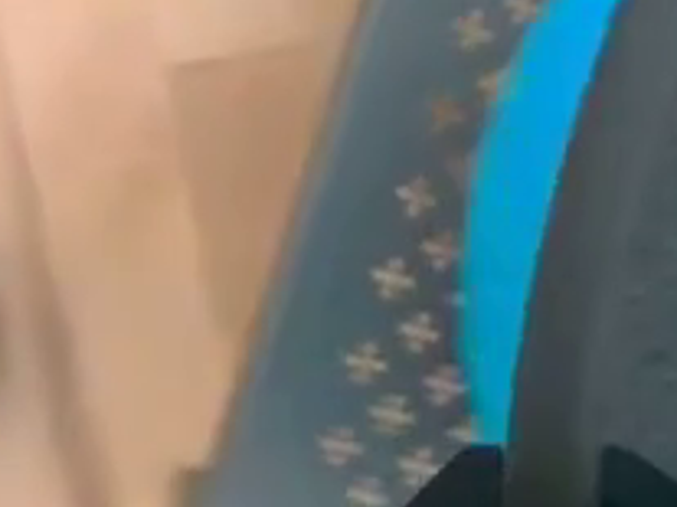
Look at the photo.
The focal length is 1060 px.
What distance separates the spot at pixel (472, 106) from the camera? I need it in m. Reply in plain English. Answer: Along the camera's viewing axis, the spot at pixel (472, 106) is 0.175 m out.
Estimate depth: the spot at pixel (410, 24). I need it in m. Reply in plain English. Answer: Along the camera's viewing axis, the spot at pixel (410, 24) is 0.173 m out.
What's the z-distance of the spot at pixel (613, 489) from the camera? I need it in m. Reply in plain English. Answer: The spot at pixel (613, 489) has a depth from the camera of 0.091 m.
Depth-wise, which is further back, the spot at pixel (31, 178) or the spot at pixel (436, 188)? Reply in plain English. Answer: Of the spot at pixel (31, 178) and the spot at pixel (436, 188), the one with the larger depth is the spot at pixel (31, 178).
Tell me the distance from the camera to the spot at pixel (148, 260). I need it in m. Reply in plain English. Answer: The camera is separated from the spot at pixel (148, 260) by 0.338 m.
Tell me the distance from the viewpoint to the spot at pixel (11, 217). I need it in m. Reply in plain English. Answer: In camera coordinates, the spot at pixel (11, 217) has a depth of 0.333 m.
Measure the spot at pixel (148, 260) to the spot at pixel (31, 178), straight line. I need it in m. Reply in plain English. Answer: The spot at pixel (31, 178) lies at a distance from the spot at pixel (148, 260) of about 0.042 m.
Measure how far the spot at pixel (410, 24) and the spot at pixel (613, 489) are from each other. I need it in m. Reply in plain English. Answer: A string stretched from the spot at pixel (410, 24) to the spot at pixel (613, 489) would measure 0.101 m.
